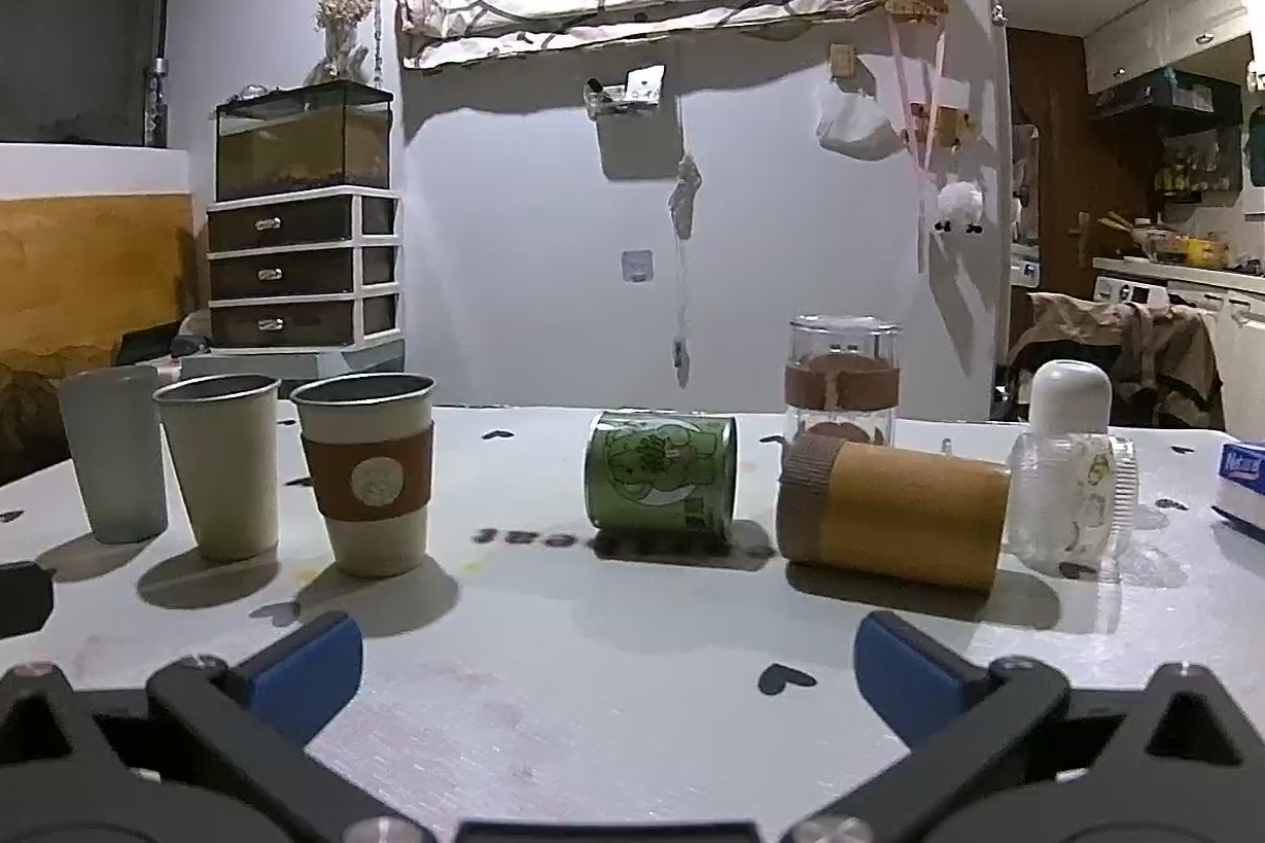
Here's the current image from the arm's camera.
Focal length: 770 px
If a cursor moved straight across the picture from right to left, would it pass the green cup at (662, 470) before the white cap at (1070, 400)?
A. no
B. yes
A
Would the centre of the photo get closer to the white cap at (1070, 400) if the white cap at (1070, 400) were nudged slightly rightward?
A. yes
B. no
B
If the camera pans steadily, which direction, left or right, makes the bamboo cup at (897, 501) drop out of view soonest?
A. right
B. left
B
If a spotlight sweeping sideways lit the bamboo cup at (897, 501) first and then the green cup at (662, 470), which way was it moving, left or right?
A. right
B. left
B
